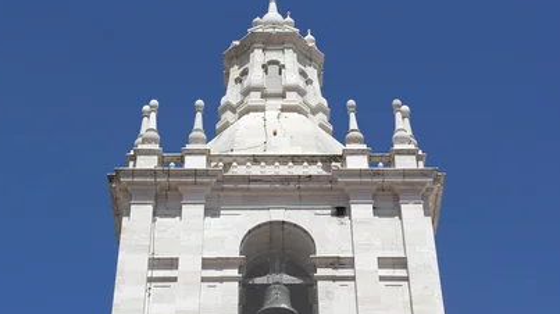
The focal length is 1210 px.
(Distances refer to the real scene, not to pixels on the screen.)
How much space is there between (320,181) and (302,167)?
1.11 meters

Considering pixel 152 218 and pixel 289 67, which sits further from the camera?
pixel 289 67

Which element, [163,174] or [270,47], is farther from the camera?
[270,47]

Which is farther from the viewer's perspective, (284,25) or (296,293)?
(284,25)

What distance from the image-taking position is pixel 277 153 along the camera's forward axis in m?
29.1

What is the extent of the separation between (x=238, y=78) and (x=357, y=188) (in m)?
8.97

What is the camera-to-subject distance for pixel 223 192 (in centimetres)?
2736

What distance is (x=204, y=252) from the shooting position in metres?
25.9

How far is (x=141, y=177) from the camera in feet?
89.0

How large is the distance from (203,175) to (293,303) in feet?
11.6

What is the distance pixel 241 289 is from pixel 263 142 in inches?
217

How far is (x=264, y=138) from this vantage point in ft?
100

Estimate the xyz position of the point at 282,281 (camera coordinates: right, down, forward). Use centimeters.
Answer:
(6, 269, 2608)

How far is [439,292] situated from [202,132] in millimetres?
7469

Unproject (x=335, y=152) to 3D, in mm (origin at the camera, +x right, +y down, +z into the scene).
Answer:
(1401, -123, 30411)

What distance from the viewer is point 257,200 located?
27315 mm

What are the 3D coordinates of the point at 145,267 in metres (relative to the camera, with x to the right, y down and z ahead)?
(-2.83, 2.32, 25.33)

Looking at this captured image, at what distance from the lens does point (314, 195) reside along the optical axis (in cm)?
2741

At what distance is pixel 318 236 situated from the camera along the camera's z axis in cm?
2643

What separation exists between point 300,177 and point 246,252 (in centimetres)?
216

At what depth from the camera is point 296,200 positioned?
89.9ft
